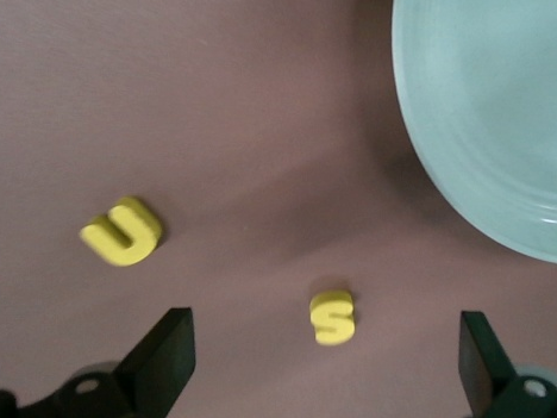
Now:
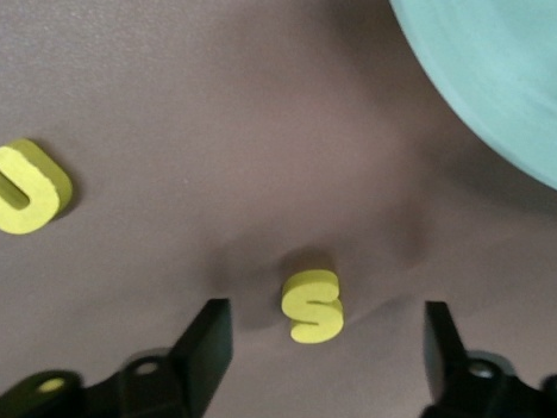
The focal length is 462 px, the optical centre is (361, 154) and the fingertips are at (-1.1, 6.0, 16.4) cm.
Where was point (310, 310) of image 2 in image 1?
[331, 320]
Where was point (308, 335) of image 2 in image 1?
[328, 338]
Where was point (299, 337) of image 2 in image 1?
[321, 340]
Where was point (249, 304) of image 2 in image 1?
[285, 315]
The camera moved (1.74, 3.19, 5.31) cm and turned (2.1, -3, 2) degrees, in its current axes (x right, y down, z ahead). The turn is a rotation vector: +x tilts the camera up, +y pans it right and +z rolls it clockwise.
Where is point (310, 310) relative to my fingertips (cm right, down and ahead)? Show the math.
Match in image 1: (331, 320)
Lens distortion: small
Corrected for the turn = (331, 320) rotated by (-2.1, 3, -2) degrees = (361, 340)
Disparity in x = 361 - 310 = 51 px
Pixels from centre = 361 - 361 = 0 px
Depth = (focal length × move right - pixels from centre × move ahead) / disparity = (462 × 1.74 - 0 × 5.31) / 51 = (803.88 - 0) / 51 = 803.88 / 51 = 15.8 cm
Right of the camera = (x - centre x) × depth / focal length = (310 - 361) × 15.8 / 462 = -1.7 cm
Down from the camera = (y - centre y) × depth / focal length = (310 - 154) × 15.8 / 462 = 5.3 cm
Offset = (right, down, depth) - fingertips = (-1.7, 5.3, 15.8) - (-1.1, 6.0, 16.4) = (-0.6, -0.7, -0.6) cm
Between the fingers? yes
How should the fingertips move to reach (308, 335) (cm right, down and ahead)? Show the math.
Match in image 1: (328, 338)
Lens distortion: small
Corrected for the turn = (328, 338) rotated by (-2.1, 3, -2) degrees = (359, 358)
Disparity in x = 359 - 308 = 51 px
Pixels from centre = 359 - 361 = -2 px
Depth = (focal length × move right - pixels from centre × move ahead) / disparity = (462 × 1.74 - (-2) × 5.31) / 51 = (803.88 - (-10.62)) / 51 = 814.5 / 51 = 16.0 cm
Right of the camera = (x - centre x) × depth / focal length = (308 - 361) × 16.0 / 462 = -1.8 cm
Down from the camera = (y - centre y) × depth / focal length = (335 - 154) × 16.0 / 462 = 6.3 cm
Offset = (right, down, depth) - fingertips = (-1.8, 6.3, 16.0) - (-1.1, 6.0, 16.4) = (-0.7, 0.3, -0.4) cm
Between the fingers? yes
